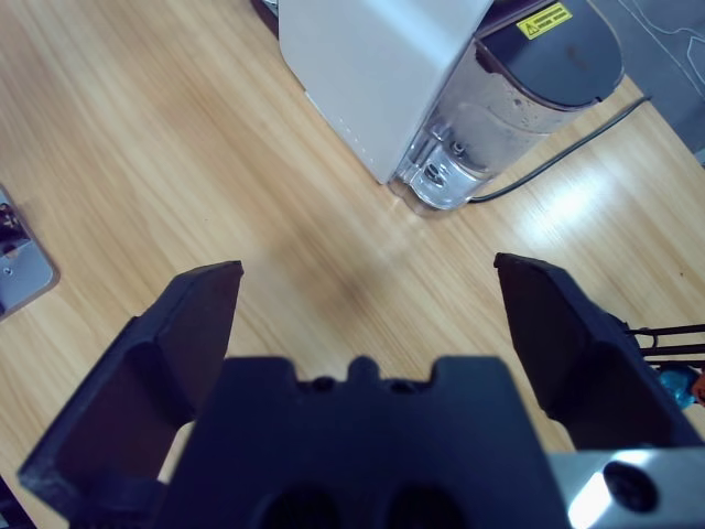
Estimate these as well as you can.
Point to a coffee machine, then give the depth in centimetres. Answer "skip" if you can't see it.

(x=375, y=66), 23.5 cm

